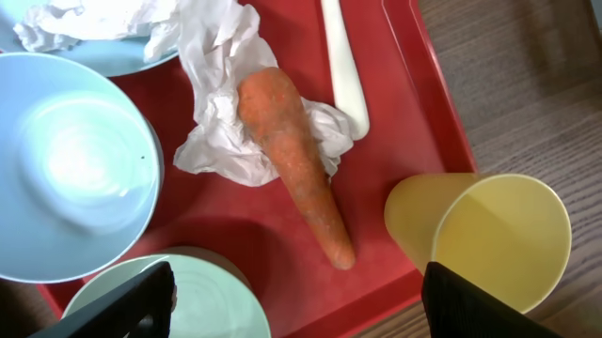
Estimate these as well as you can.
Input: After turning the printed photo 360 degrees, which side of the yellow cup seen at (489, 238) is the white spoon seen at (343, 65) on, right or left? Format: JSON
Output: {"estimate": "left"}
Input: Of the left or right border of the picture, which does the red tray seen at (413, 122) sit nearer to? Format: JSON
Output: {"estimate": "right"}
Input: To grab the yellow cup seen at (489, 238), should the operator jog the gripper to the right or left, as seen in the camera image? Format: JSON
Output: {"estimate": "right"}
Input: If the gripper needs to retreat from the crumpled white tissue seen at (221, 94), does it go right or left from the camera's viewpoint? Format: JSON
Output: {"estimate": "right"}
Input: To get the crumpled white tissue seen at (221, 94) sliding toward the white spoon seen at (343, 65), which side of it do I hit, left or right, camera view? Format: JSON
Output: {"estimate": "left"}
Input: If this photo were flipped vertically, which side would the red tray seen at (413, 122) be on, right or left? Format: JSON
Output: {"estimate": "right"}
